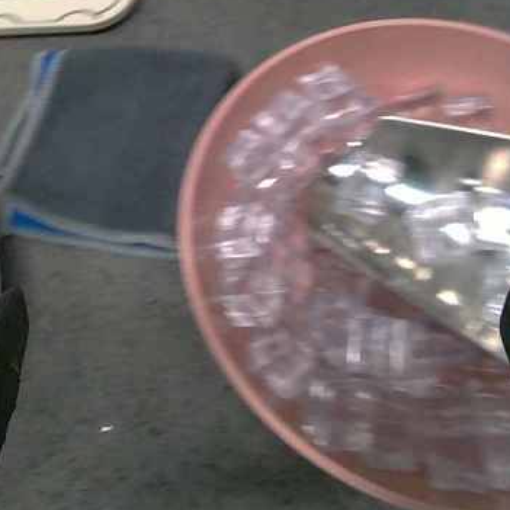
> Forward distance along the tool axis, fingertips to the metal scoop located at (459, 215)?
approximately 11.8 cm
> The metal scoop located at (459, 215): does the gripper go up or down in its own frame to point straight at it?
down
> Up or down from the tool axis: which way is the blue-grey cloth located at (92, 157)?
down
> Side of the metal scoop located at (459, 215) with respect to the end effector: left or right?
right
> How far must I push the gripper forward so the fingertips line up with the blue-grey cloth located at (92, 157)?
approximately 22.1 cm
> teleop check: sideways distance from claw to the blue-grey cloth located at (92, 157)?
7.4 cm to the left
